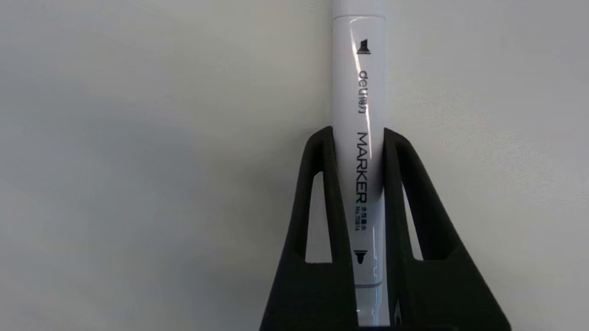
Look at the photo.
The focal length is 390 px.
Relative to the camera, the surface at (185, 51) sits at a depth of 128 mm.
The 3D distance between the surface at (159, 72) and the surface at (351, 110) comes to 64 mm.
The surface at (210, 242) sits 133 mm from the camera.
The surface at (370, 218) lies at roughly 116 mm from the camera.
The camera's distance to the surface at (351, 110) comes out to 115 mm.
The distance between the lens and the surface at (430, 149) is 125 mm.
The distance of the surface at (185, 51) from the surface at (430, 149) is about 87 mm.
